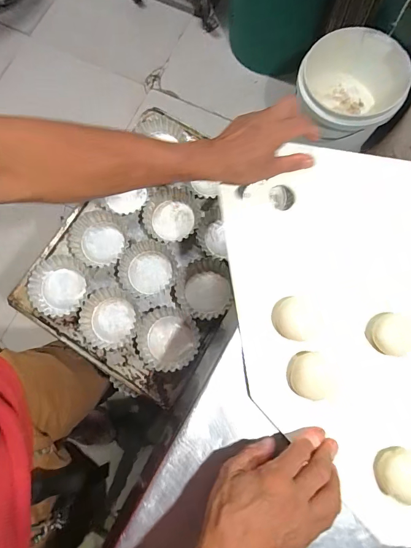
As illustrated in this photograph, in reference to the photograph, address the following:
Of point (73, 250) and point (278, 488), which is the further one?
point (73, 250)

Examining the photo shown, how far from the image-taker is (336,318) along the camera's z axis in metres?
0.52

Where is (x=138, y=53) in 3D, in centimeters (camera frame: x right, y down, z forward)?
(-29.7, -97.2, 150.3)

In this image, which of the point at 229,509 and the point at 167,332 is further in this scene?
the point at 167,332

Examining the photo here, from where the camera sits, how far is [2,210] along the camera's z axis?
1.25 meters

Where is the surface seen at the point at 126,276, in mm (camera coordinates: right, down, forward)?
(-136, 4, 597)

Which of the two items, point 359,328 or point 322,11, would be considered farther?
point 322,11

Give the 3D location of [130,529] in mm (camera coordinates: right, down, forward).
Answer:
(-80, 272, 377)

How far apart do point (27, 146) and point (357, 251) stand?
44.1cm

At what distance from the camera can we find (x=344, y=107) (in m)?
1.19

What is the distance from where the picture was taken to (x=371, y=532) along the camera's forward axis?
38.1cm

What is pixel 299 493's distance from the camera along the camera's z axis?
327 mm

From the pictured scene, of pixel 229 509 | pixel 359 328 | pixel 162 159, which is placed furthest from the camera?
pixel 359 328

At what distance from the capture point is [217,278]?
58.9cm

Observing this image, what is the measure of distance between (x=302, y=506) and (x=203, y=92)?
1.50 metres

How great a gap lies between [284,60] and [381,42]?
40.4 cm

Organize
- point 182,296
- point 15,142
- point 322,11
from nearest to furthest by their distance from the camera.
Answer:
point 15,142, point 182,296, point 322,11

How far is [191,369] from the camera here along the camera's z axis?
56.3cm

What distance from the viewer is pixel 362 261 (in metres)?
0.51

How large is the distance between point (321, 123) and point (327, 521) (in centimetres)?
102.4

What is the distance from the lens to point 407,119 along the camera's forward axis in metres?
1.04

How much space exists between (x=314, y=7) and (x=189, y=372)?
1256 millimetres

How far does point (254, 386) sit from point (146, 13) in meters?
1.64
